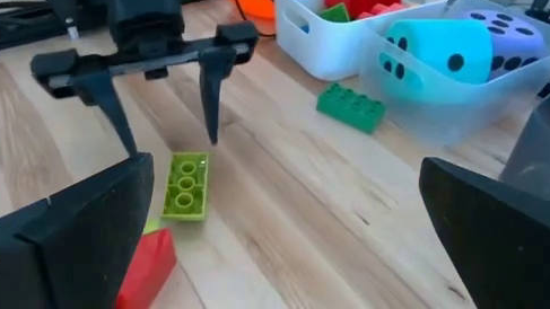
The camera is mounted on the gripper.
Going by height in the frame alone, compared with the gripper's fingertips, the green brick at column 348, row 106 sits higher.
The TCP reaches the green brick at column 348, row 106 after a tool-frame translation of 8.6 cm right, 7.7 cm down and 26.0 cm forward.
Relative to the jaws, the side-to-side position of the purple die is 25.3 cm right.
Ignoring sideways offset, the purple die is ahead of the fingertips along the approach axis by 26.8 cm.
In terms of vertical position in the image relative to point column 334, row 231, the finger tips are further up.
